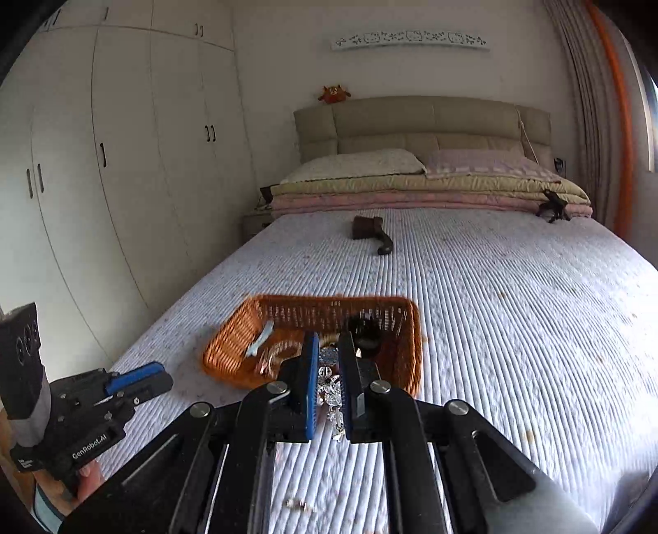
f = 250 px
Q1. What's the distance from my viewpoint to the spot at 157,185? Round it.
A1. Approximately 111cm.

Q2. How far away from the viewer does the spot at 337,260 sit? Round it.
A2. It's roughly 67cm from the lens.

Q3. What's the depth of the spot at 218,322 in this frame? Round it.
A3. I'd estimate 49cm.

Q4. The spot at 427,309 and the spot at 195,153: which is further from the camera?
A4. The spot at 195,153, it's more distant.

Q5. Estimate depth: the spot at 204,74. Round it.
A5. Maybe 122cm.

